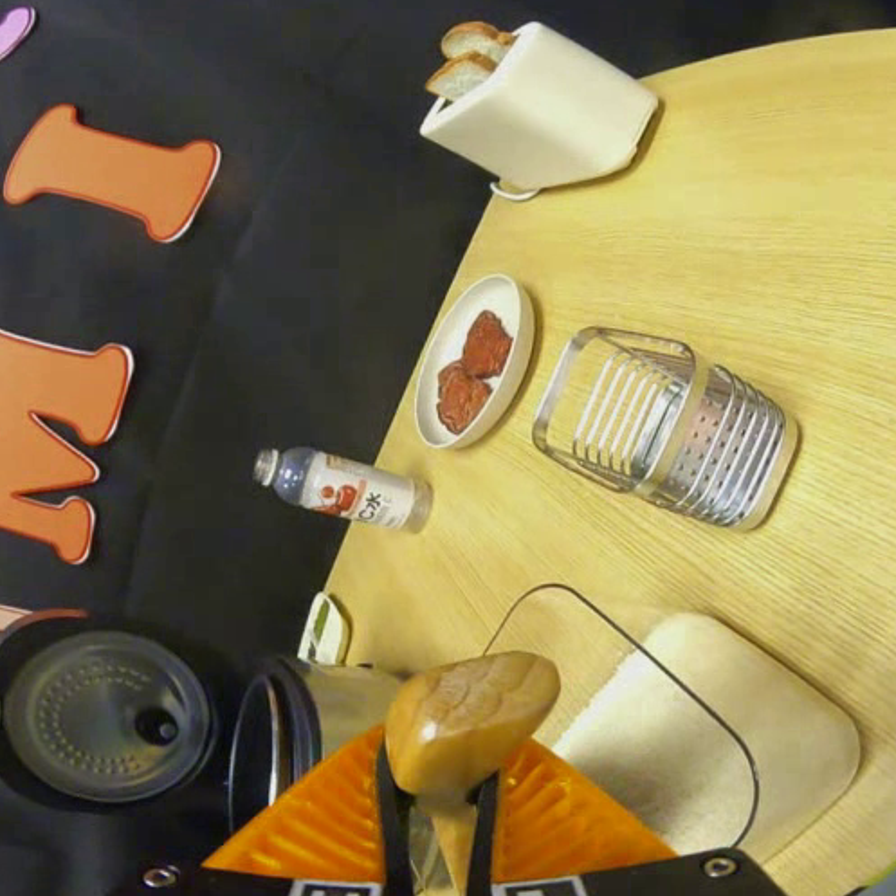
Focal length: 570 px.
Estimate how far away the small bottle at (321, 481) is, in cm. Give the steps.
Real size ≈ 19.7 cm
Edges: (256, 463), (426, 512)
Size in the image = sqrt((426 - 256)^2 + (512 - 463)^2) = 177 px
Depth = focal length * real size / size in the image = 570 * 19.7 / 177 = 63.4 cm
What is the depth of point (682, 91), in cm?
40.3
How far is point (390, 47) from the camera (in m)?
0.625
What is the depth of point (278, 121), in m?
0.635
